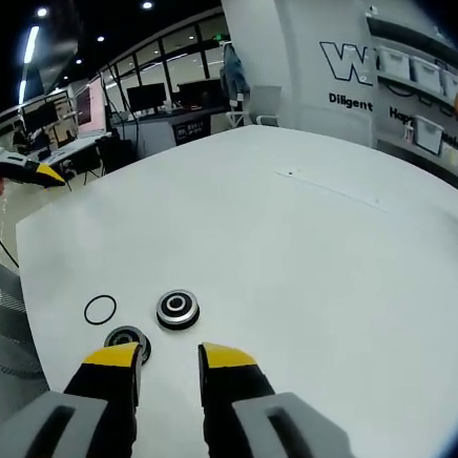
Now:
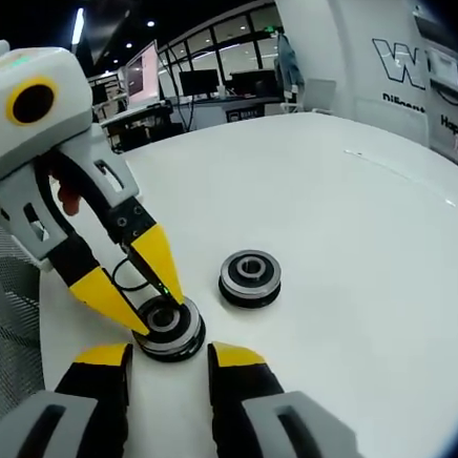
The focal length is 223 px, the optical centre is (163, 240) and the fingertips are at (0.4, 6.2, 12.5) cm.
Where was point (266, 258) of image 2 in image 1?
[187, 295]
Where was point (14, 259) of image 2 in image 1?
out of view
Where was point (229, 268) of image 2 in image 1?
[162, 304]
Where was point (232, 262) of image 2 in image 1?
[163, 300]
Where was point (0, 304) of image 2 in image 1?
out of view
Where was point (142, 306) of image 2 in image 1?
[108, 335]
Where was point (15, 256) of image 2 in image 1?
out of view
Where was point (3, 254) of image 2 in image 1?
out of view
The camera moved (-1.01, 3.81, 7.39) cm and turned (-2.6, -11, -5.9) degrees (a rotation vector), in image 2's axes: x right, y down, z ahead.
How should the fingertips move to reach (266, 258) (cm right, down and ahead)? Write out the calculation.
In image 1: (187, 295)
Lens distortion: too large to triangulate
Estimated depth ≈ 14.2 cm
Right of the camera ≈ 7.1 cm
Down from the camera ≈ 1.3 cm
From the fingertips = (right, down, depth) − fingertips = (7.1, 1.3, 14.2) − (0.4, 6.2, 12.5) = (6.7, -4.9, 1.7) cm
Between the fingers? no
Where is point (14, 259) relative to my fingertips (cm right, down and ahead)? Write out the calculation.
In image 1: out of view, so can't triangulate
Estimated depth ≈ 24.1 cm
Right of the camera ≈ -19.4 cm
Down from the camera ≈ 2.6 cm
From the fingertips = (right, down, depth) − fingertips = (-19.4, 2.6, 24.1) − (0.4, 6.2, 12.5) = (-19.8, -3.6, 11.6) cm
Between the fingers? no
